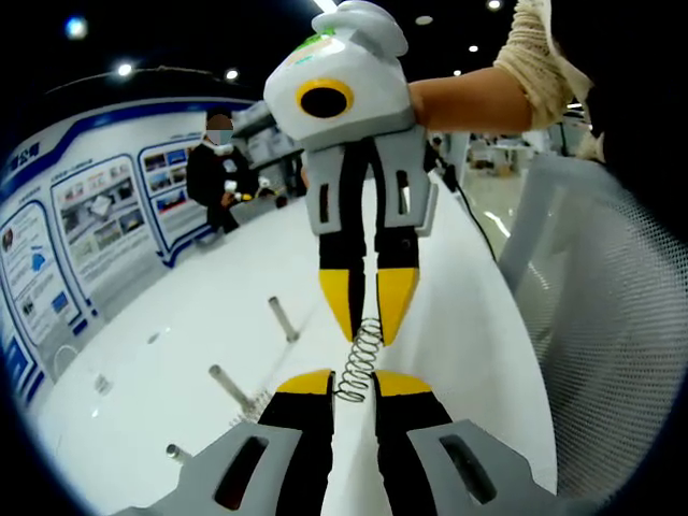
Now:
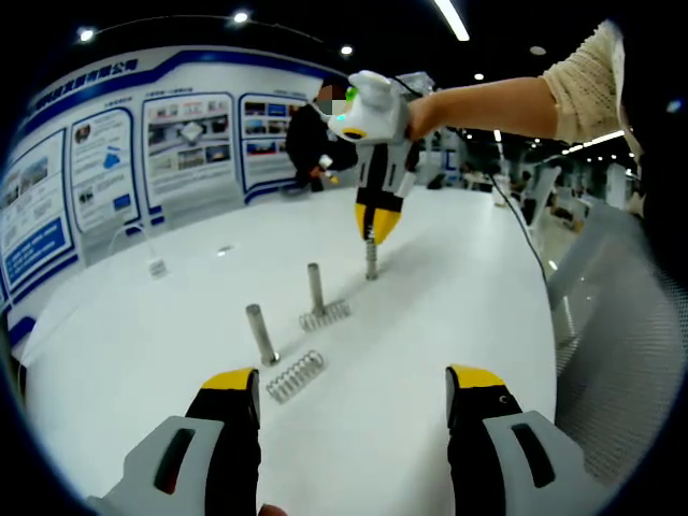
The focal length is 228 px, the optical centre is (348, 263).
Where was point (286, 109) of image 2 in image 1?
[185, 153]
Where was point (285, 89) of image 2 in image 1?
[180, 133]
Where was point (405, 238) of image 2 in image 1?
hidden
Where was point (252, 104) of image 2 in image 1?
[151, 159]
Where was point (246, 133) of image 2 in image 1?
[153, 191]
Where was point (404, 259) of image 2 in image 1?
hidden
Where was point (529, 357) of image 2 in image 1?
[509, 380]
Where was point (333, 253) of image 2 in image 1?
[251, 313]
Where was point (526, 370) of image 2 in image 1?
[510, 400]
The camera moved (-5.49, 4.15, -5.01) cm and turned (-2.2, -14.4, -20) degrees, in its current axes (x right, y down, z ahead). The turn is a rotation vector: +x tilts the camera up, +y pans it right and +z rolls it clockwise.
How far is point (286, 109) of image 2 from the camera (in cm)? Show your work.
Same point in image 1: (185, 153)
Lens distortion: too large to triangulate
Depth by eye ≈ 214.4 cm
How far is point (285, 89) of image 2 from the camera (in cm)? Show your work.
Same point in image 1: (180, 133)
Lens distortion: too large to triangulate
Depth by eye ≈ 202.7 cm
